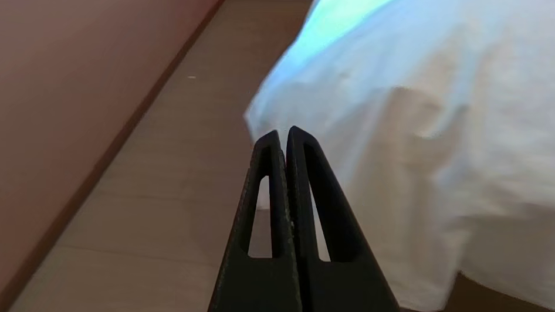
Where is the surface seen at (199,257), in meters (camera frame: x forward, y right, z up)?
(0.930, -0.193, -0.249)

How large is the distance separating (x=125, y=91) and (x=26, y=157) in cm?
50.7

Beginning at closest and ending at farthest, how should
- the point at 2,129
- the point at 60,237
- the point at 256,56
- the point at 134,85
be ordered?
the point at 2,129 < the point at 60,237 < the point at 134,85 < the point at 256,56

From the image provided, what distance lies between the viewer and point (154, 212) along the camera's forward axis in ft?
3.411

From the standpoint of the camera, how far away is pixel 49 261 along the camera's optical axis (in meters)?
0.898

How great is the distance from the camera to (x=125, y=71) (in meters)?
1.278

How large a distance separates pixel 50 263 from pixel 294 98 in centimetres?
77.5

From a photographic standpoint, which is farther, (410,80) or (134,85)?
(134,85)

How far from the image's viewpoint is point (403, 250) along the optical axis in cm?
50.7

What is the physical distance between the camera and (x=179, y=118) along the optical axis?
1.417 metres

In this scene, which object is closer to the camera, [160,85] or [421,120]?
[421,120]

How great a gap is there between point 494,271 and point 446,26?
0.309m

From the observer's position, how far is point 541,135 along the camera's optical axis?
0.402 meters

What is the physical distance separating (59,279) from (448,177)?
86.4 centimetres

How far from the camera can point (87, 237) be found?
959mm

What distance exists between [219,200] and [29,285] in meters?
0.508

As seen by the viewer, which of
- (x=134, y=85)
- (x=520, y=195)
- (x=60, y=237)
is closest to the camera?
(x=520, y=195)

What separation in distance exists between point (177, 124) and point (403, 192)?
3.520 feet

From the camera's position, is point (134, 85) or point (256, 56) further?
point (256, 56)

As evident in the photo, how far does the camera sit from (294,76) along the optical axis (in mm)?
525

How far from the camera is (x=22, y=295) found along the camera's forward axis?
0.827 m

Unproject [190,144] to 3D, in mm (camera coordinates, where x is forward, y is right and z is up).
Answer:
(1293, -296, 39)

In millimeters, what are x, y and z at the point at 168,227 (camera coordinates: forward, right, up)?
(1000, -291, -191)
